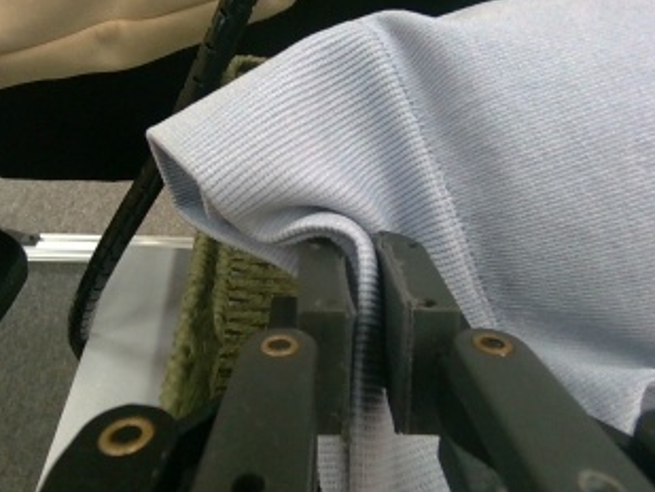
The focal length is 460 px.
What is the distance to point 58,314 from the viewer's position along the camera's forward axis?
1028mm

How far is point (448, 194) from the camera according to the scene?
124 millimetres

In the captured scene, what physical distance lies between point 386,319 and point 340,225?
0.02 m

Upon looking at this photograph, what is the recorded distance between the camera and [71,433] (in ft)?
0.76

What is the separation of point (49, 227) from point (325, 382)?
133.7cm

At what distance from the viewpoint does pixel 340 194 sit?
10.8cm

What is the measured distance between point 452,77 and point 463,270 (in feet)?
0.17

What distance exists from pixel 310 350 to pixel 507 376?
2.8cm

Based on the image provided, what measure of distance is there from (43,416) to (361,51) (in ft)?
3.38

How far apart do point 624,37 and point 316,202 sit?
11.3cm

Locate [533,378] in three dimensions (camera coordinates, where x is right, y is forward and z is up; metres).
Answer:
(0.028, 0.064, -0.018)

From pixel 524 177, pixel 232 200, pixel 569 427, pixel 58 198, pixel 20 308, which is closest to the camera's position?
pixel 569 427

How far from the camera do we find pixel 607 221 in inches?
4.81

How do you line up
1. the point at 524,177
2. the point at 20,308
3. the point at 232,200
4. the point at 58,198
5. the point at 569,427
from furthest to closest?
1. the point at 58,198
2. the point at 20,308
3. the point at 524,177
4. the point at 232,200
5. the point at 569,427

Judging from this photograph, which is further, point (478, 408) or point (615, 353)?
point (615, 353)

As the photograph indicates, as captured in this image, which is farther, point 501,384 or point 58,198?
point 58,198

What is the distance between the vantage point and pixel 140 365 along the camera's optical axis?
0.26 metres

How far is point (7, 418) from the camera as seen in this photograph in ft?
2.87

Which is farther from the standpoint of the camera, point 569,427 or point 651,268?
point 651,268

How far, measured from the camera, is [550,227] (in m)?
0.12

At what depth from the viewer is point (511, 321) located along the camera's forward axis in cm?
13.4

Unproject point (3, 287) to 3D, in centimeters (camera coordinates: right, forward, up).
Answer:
(-17.8, 24.6, -2.3)

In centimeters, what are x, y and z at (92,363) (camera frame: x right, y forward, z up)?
(-13.4, 25.7, -6.7)
